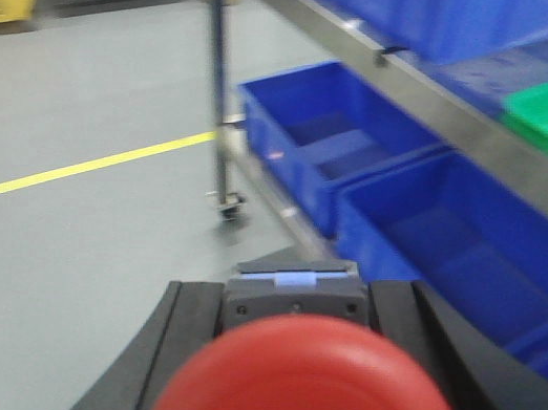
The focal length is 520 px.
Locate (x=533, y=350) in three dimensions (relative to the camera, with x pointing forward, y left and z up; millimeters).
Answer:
(793, -397, -223)

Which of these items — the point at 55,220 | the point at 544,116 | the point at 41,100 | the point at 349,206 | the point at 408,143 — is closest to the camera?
the point at 544,116

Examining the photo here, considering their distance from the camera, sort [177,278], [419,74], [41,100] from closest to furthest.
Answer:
[419,74] → [177,278] → [41,100]

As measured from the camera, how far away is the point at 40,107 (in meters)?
2.271

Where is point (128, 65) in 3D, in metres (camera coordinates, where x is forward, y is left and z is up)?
(2.613, 0.727, 0.702)

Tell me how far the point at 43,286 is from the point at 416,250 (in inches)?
41.64

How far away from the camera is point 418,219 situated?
117.7cm

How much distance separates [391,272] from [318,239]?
23.3 cm

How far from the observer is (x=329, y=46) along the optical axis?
2.681ft

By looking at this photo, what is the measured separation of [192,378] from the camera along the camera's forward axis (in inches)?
3.23

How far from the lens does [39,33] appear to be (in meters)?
2.869

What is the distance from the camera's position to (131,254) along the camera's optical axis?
1633 millimetres

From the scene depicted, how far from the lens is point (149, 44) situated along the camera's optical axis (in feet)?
9.208

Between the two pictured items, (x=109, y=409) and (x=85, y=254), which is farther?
(x=85, y=254)

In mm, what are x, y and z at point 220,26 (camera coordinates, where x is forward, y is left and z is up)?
(1262, 130, 438)

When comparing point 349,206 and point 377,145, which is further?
point 377,145

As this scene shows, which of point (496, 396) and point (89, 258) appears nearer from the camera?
point (496, 396)

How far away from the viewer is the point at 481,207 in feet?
3.609

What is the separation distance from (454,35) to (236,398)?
0.698m

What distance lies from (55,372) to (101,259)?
378 millimetres

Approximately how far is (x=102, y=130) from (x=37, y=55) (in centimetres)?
83.5

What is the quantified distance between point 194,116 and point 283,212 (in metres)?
1.195

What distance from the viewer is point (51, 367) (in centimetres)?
134.0
